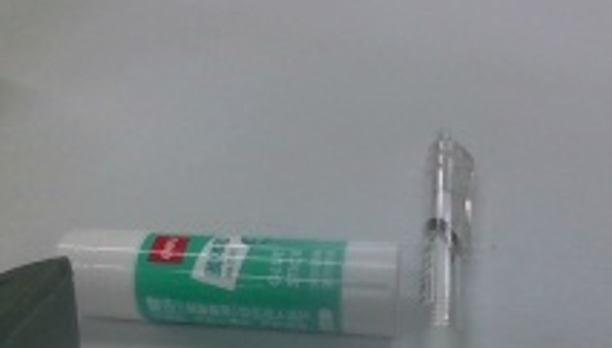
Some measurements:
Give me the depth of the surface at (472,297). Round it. Approximately 18 cm.
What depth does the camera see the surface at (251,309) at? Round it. 16 cm or so.
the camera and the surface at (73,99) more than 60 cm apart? No
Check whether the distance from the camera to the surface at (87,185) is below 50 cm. Yes
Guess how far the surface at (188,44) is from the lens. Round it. 33 cm or so.
